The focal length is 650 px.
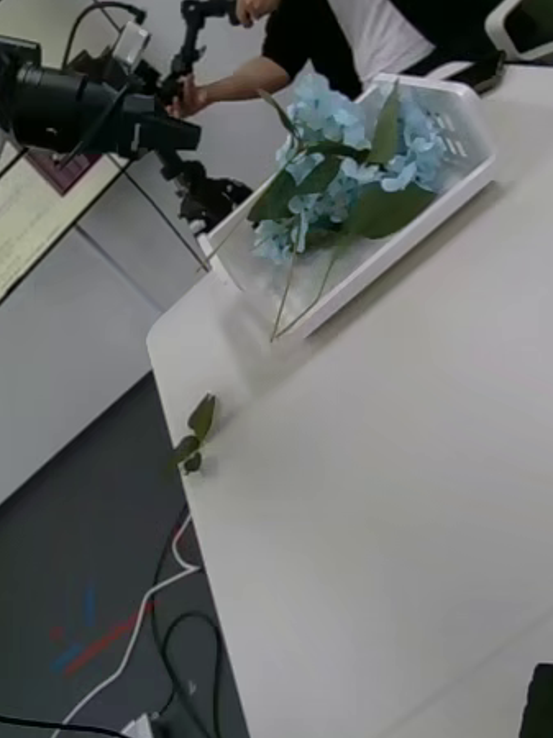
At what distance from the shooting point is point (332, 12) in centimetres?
147.5

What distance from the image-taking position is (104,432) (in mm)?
2806

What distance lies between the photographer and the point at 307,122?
848 millimetres

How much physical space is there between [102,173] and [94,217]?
26.2 centimetres

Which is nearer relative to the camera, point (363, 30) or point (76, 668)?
point (363, 30)

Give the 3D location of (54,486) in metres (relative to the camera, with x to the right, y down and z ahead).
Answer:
(-0.975, 0.517, 2.772)

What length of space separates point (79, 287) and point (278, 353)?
184.0 centimetres

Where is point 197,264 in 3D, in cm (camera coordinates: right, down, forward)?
(-32.3, -42.4, 261.2)

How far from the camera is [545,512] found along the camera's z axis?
0.494m

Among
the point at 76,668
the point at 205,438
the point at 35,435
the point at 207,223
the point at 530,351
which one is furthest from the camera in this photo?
the point at 35,435

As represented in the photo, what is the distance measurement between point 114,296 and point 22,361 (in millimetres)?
478

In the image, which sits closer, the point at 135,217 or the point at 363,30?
the point at 363,30

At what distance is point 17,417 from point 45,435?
0.527 ft

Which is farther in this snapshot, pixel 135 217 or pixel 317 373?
pixel 135 217

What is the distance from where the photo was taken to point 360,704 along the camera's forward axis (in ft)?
1.582

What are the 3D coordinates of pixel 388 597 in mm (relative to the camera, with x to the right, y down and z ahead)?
(89, 184, 526)

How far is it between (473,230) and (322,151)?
0.211 meters

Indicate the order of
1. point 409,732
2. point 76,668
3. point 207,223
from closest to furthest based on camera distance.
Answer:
point 409,732, point 207,223, point 76,668

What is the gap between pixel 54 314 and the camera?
2.537 meters

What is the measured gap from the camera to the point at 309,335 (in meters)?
0.854

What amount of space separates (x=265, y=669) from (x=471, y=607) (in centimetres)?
18.9

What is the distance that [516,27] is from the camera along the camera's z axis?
4.666ft

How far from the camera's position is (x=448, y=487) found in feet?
1.841
